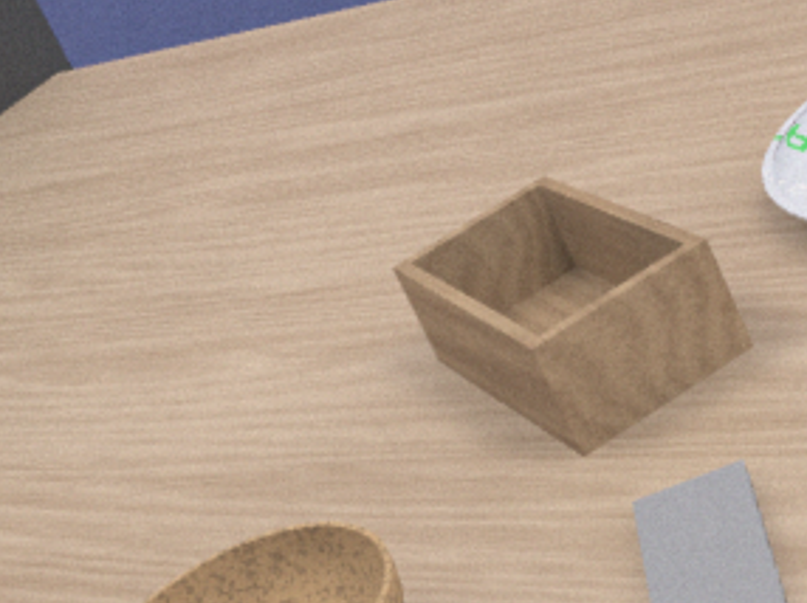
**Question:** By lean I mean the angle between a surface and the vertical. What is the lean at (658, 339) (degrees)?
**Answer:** 0 degrees

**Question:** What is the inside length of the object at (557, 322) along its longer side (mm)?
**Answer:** 90 mm

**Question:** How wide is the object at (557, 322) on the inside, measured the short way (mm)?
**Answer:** 47 mm

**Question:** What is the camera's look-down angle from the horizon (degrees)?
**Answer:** 22 degrees

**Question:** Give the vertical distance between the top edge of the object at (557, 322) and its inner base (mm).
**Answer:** 30 mm

